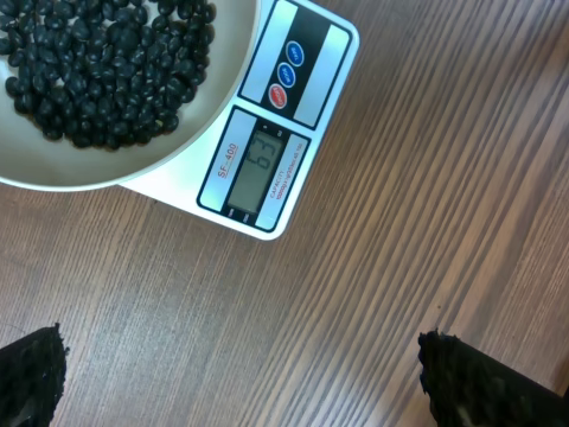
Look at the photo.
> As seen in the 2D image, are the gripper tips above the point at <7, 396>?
yes
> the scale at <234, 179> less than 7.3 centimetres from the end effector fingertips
no
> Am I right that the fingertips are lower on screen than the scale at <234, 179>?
yes
